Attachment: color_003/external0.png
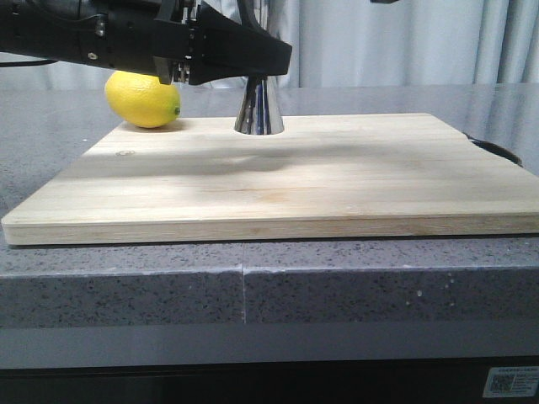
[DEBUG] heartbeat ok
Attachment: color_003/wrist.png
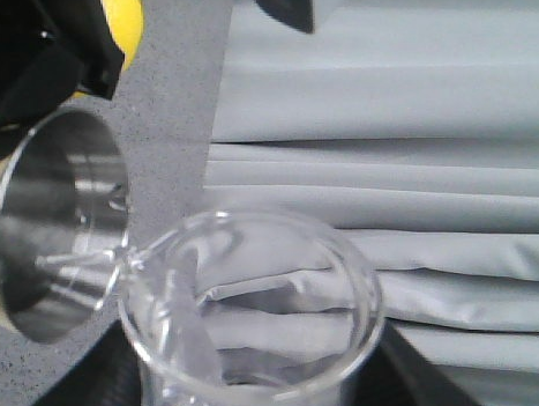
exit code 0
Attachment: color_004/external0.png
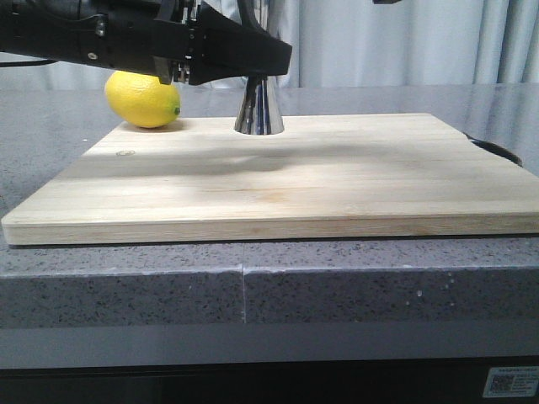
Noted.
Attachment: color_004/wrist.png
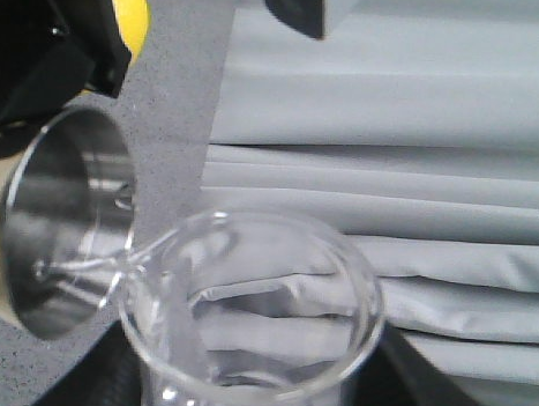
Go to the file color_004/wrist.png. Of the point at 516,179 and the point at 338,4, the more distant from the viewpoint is the point at 516,179.
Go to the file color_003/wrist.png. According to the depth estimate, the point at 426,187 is 23.7 inches from the camera.
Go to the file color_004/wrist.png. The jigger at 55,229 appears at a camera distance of 4.4 inches.
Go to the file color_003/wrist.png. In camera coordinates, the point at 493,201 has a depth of 22.7 inches.
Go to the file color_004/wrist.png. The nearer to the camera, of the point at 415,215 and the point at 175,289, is the point at 175,289.
